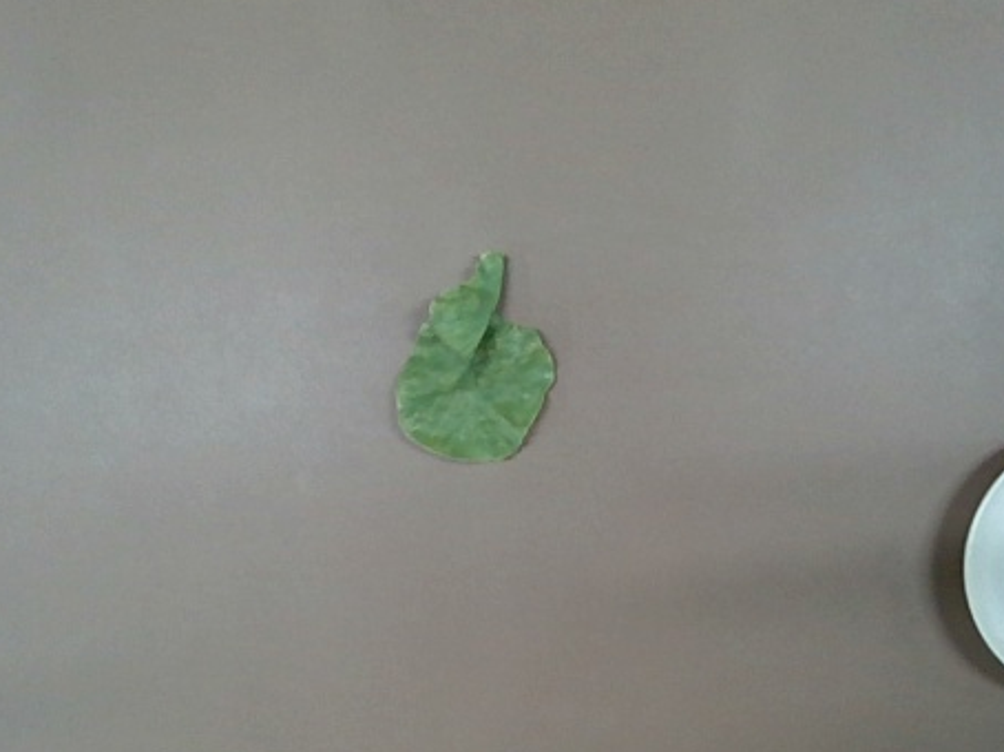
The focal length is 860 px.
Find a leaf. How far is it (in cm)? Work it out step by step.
Pixel: (476, 374)
Opposite edges: (421, 333), (546, 389)
Size in the image = sqrt((546 - 421)^2 + (389 - 333)^2) = 137 px
Real size: about 9.7 cm
Distance = focal length * real size / size in the image = 860 * 9.7 / 137 = 60.9 cm
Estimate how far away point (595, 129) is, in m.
0.595
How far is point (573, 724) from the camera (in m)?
0.638
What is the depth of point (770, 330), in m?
0.607
